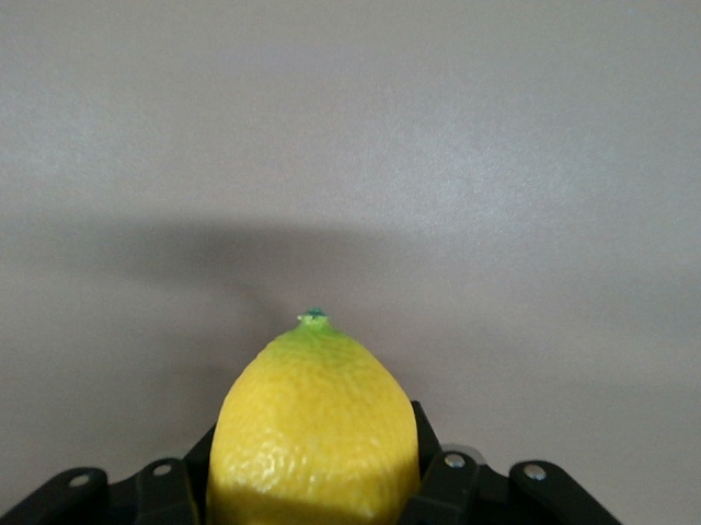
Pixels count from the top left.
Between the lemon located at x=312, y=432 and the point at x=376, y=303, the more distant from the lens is the point at x=376, y=303.
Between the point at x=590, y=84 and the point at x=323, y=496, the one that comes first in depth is the point at x=323, y=496.
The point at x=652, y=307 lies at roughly 218 millimeters from the camera.
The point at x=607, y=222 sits 213 millimeters from the camera.
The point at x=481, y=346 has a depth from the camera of 221 millimeters.
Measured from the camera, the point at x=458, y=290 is 218 millimeters away.
